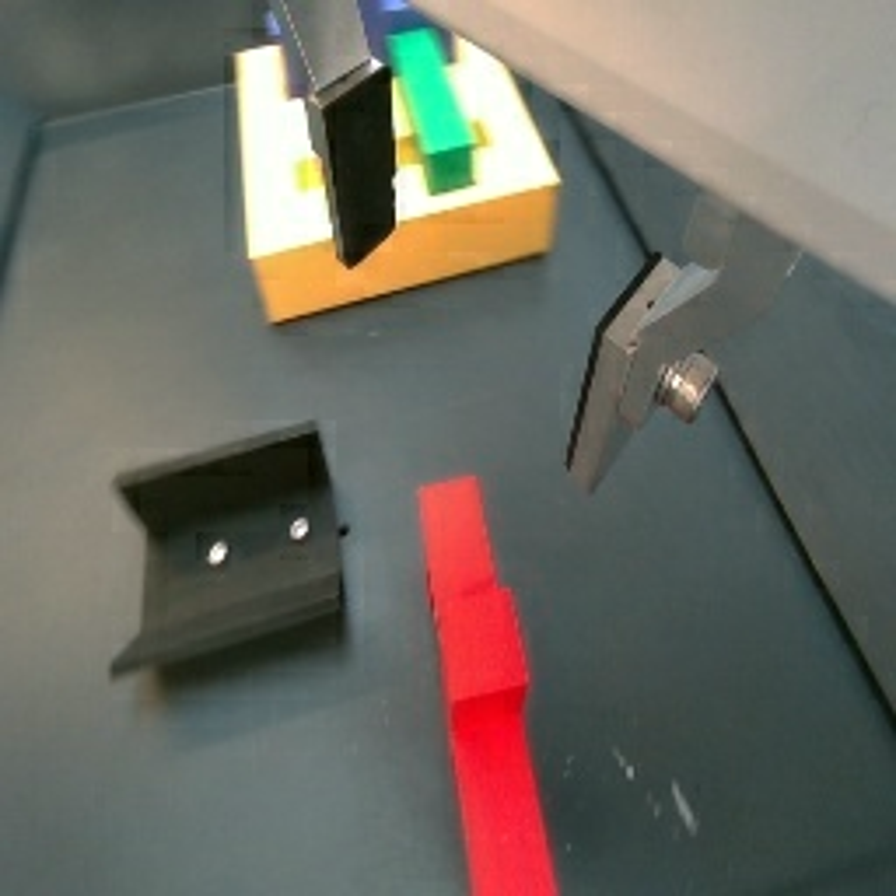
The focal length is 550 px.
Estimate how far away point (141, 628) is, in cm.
31.6
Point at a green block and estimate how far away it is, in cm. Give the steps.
Location: (446, 138)
Opposite edges: (411, 115), (458, 102)
Size in pixels = √((458 − 411)² + (115 − 102)²) = 49 px
True size ≈ 3.7 cm
Distance from the camera = focal length × true size / size in pixels = 550 × 3.7 / 49 = 41.5 cm
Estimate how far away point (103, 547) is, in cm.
34.8
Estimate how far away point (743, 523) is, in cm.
34.2
